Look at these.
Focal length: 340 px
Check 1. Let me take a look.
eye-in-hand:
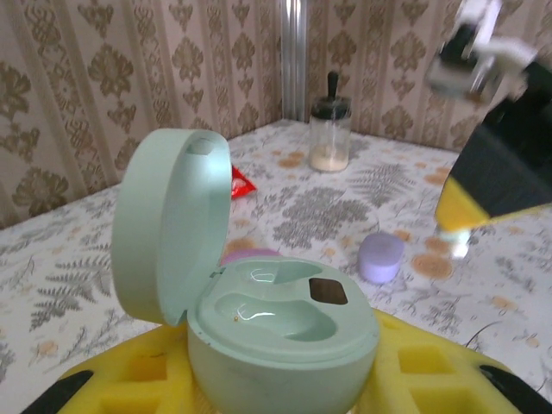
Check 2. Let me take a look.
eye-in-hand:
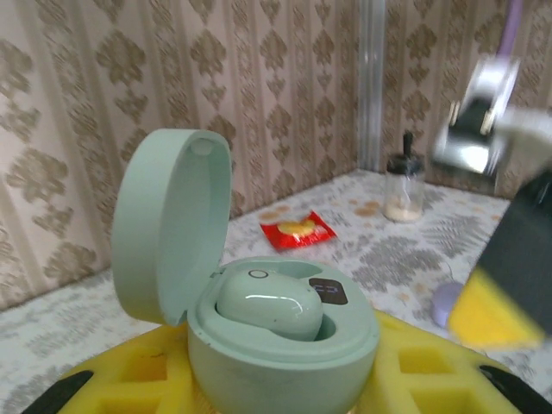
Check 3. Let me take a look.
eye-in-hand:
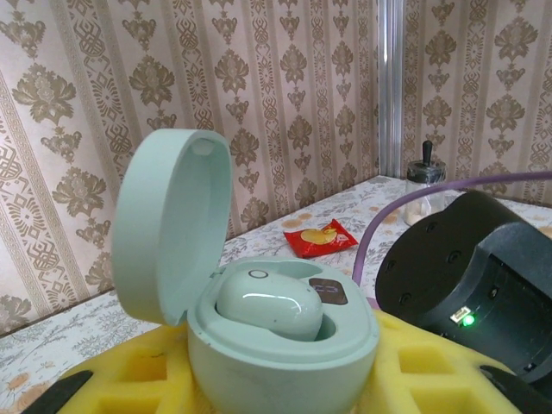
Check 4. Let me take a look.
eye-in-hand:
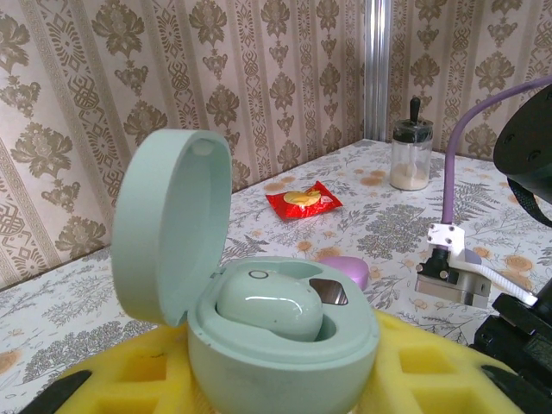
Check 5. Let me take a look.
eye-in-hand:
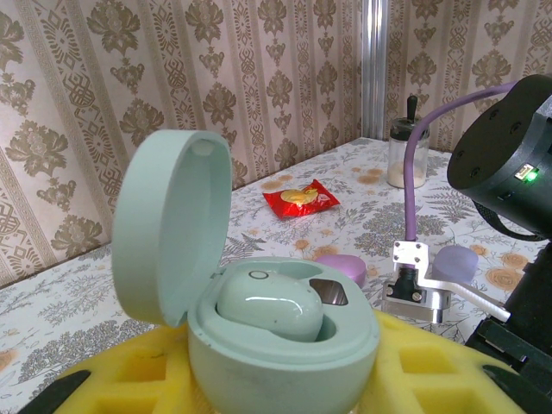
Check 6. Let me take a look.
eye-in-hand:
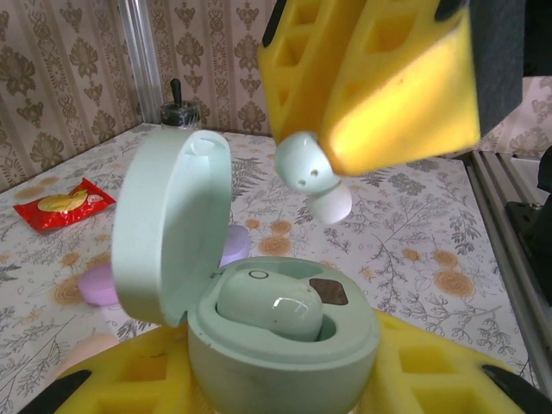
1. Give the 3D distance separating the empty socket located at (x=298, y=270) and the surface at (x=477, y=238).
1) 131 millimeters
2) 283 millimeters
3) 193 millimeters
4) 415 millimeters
4
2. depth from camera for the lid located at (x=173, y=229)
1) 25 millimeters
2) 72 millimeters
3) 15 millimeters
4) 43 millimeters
2
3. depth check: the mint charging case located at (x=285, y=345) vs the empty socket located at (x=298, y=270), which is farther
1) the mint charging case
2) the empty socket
2
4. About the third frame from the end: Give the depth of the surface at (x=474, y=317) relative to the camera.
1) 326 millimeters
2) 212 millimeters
1
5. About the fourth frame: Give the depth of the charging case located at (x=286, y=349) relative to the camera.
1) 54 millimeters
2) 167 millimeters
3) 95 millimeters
1
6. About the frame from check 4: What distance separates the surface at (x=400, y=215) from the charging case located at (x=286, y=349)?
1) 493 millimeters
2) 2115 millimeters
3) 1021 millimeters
1
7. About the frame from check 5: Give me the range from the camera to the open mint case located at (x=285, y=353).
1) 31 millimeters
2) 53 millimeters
2
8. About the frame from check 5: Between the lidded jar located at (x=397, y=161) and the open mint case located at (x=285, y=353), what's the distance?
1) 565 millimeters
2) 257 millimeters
1
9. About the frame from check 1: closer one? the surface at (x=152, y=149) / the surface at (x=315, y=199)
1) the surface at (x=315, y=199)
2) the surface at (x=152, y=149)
2
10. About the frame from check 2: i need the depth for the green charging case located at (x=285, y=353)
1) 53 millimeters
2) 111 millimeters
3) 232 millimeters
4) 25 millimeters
1
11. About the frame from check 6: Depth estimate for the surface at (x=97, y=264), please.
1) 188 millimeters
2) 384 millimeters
2
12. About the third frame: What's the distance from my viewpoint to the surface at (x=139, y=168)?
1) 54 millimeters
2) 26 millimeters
1
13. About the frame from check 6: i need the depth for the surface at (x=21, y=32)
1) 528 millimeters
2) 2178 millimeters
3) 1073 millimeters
1
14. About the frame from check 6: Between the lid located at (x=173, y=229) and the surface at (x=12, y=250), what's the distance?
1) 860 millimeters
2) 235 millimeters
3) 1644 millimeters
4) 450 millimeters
4
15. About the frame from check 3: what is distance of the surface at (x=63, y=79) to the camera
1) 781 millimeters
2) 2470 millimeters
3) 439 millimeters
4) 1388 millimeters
3
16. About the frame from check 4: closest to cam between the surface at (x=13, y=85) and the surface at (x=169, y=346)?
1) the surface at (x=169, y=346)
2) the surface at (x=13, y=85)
1
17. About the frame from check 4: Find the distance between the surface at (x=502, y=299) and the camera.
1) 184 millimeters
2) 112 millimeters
1
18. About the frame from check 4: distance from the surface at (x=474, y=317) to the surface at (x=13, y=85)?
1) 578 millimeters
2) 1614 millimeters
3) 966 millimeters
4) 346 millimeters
1
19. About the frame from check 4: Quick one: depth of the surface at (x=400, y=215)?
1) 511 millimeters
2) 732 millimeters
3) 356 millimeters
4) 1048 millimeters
1
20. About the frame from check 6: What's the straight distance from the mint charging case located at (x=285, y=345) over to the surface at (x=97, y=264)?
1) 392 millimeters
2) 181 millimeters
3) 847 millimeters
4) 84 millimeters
1
